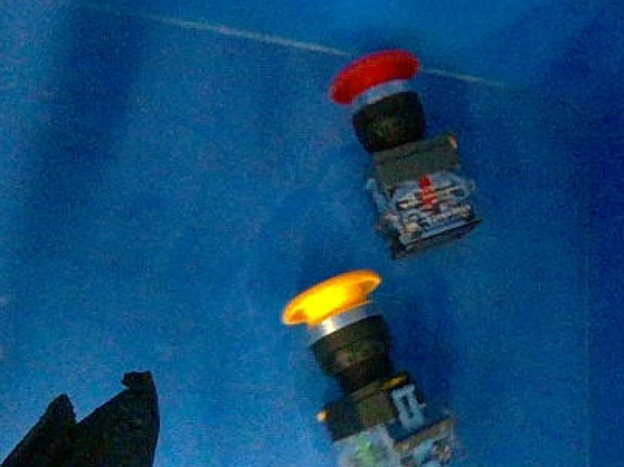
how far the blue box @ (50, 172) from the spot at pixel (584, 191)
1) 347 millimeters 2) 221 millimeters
2) 221 millimeters

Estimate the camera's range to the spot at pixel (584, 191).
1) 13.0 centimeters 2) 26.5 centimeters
2) 26.5 centimeters

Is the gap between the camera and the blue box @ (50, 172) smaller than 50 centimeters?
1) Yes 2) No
1) Yes

